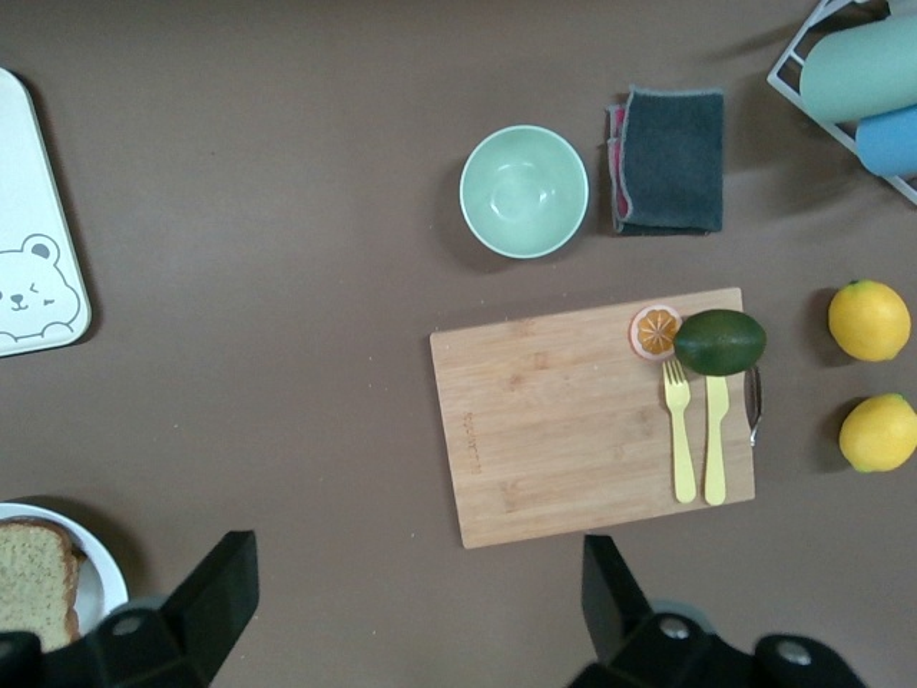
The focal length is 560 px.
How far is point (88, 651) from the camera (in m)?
0.100
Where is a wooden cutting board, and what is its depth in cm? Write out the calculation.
Position in the image: (555, 416)
Edges: (584, 309), (617, 523)
Size in the image = √((617 − 584)² + (523 − 309)²) = 217 px
Real size ≈ 23.9 cm
Distance = focal length × real size / size in the image = 560 × 23.9 / 217 = 61.7 cm
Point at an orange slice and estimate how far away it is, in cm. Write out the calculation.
Position in the image: (654, 326)
Edges: (646, 358), (661, 305)
Size in the image = √((661 − 646)² + (358 − 305)²) = 55 px
Real size ≈ 5.7 cm
Distance = focal length × real size / size in the image = 560 × 5.7 / 55 = 58.0 cm
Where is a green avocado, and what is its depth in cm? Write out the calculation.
Position in the image: (721, 343)
Edges: (674, 343), (765, 343)
Size in the image = 765 − 674 = 91 px
Real size ≈ 8.3 cm
Distance = focal length × real size / size in the image = 560 × 8.3 / 91 = 51.1 cm
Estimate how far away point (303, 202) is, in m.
0.553
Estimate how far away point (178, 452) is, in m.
0.581
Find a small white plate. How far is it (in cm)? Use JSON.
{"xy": [101, 588], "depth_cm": 57.6}
